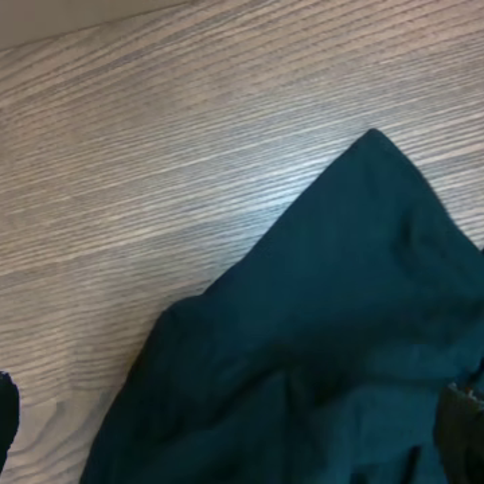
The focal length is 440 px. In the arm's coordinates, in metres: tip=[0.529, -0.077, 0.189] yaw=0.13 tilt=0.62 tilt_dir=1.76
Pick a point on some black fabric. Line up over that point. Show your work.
Black fabric: at (296, 367)
Where the gripper would land: (238, 344)
Offset right in the picture ≈ 0.037 m
Offset up in the picture ≈ -0.014 m
Picture right, in the arm's axes = (cos(yaw), sin(yaw)) = (cos(0.13), sin(0.13)) = (0.992, 0.130)
Picture up, in the arm's axes = (-sin(yaw), cos(yaw)) = (-0.130, 0.992)
Move = offset right × picture right + offset up × picture up = 0.037 × (0.992, 0.130) + (-0.014) × (-0.130, 0.992) = (0.039, -0.009) m
New position = tip + move = (0.529, -0.077) + (0.039, -0.009) = (0.568, -0.086) m
Length of the move = √(0.039² + (-0.009)²) = 0.040 m
Lined up before the move (within 0.02 m)? 0.040 ≥ 0.02, so no
